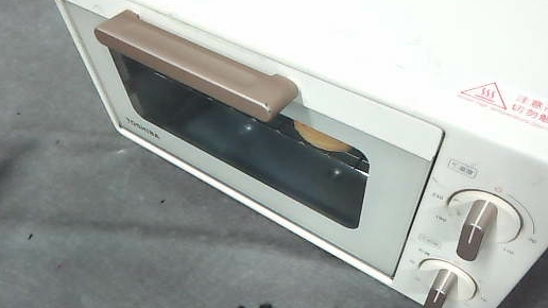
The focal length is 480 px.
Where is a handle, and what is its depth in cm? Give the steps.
Pixel: (195, 65)
Endpoints: (185, 85), (202, 47)
Size in the image = sqrt((202 - 185)**2 + (85 - 47)**2) = 42 px
Real size ~ 2.5 cm
Distance = focal length * real size / size in the image = 480 * 2.5 / 42 = 28.6 cm
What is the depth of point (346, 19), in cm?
26.3
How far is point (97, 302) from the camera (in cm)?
40.7
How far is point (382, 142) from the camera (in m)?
0.256
